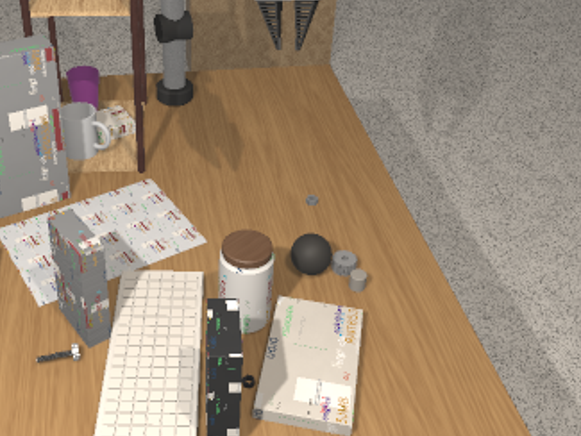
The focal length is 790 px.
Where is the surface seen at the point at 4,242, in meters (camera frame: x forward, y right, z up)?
(1.295, -0.478, -0.041)

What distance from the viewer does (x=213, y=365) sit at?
925 mm

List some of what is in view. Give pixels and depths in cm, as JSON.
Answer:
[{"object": "box", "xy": [310, 367], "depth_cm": 111.3}, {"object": "mug", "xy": [83, 131], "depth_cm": 144.1}]

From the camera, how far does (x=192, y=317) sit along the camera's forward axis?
3.863 feet

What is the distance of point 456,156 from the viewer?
2.857 m

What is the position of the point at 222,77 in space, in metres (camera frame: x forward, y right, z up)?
(1.783, -0.156, 0.322)

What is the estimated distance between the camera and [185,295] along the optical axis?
3.977 feet

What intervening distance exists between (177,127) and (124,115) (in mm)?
114

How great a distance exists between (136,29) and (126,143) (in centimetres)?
30.5

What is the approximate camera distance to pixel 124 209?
4.540ft

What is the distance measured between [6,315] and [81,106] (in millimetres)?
474

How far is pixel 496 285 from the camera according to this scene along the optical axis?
234.4cm

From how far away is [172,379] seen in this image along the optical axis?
1.083 m

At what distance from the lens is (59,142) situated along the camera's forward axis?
1318 mm
